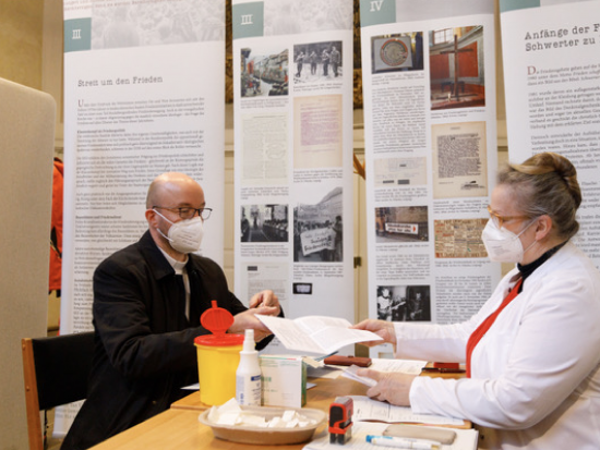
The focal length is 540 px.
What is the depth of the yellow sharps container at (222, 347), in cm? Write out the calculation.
Endpoints: (223, 308), (207, 405)
True size ≈ 27.4 cm
Size in the image = √((223 − 207)² + (405 − 308)²) = 98 px
Distance = focal length × true size / size in the image = 540 × 27.4 / 98 = 151.0 cm
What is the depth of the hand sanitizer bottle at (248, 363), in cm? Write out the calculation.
Endpoints: (248, 328), (248, 405)
True size ≈ 19.9 cm
Size in the image = 405 − 328 = 77 px
Distance = focal length × true size / size in the image = 540 × 19.9 / 77 = 139.6 cm
